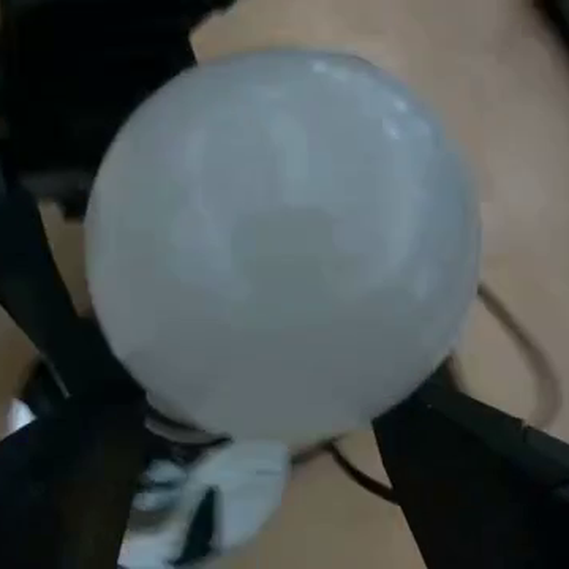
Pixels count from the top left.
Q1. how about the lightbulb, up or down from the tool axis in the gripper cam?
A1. up

